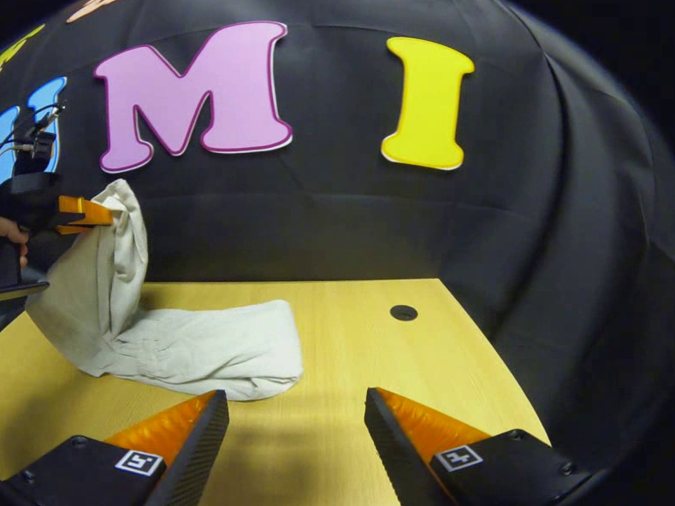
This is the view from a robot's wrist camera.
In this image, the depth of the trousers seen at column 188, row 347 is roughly 0.378 m.
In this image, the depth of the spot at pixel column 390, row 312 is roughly 0.508 m.
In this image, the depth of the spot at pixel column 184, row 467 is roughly 0.053 m.
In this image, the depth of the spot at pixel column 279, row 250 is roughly 0.546 m.
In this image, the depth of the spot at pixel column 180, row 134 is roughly 0.375 m.
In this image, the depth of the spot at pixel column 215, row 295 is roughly 0.543 m.
